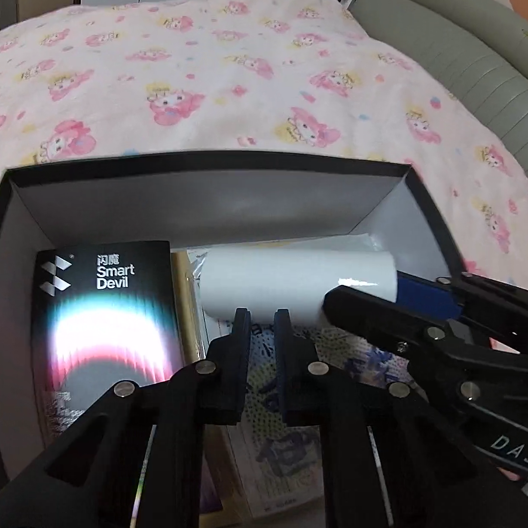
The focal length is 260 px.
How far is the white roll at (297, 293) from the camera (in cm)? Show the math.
Real size ≈ 3.8 cm
Opposite edges: (296, 324), (299, 248)
Size in the image = √((299 − 296)² + (324 − 248)²) = 76 px
Distance from the camera = focal length × real size ÷ size in the image = 260 × 3.8 ÷ 76 = 13.0 cm
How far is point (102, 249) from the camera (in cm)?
15.4
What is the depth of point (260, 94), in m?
0.346
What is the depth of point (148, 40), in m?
0.396
